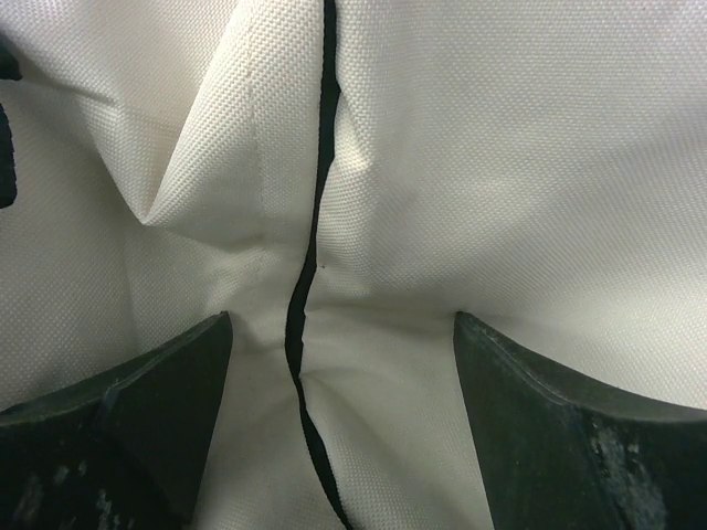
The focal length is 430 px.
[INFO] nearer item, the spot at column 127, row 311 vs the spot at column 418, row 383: The spot at column 127, row 311.
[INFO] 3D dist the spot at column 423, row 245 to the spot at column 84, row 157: 9.4 centimeters.
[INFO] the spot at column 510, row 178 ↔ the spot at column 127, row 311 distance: 11.0 centimeters.
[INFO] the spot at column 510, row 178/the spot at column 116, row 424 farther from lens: The spot at column 510, row 178.
